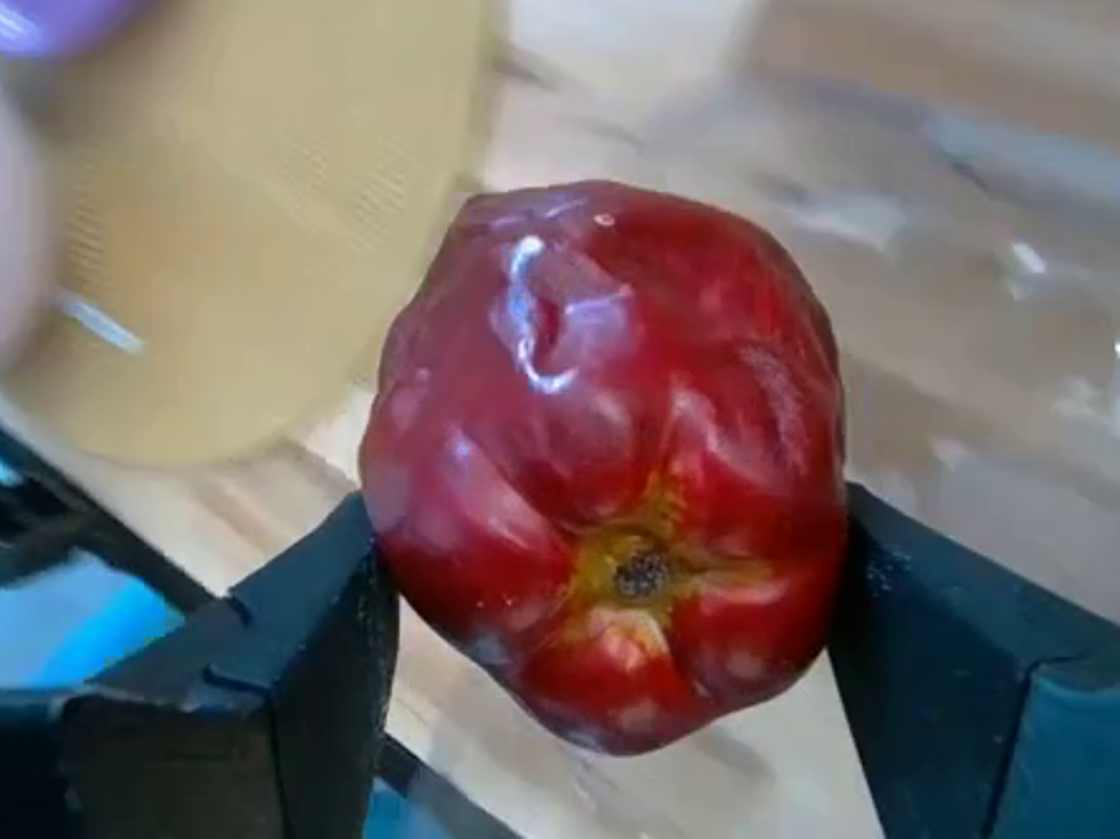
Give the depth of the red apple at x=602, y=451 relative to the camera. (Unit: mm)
Depth: 77 millimetres.
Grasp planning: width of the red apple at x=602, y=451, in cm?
About 5.3 centimetres.
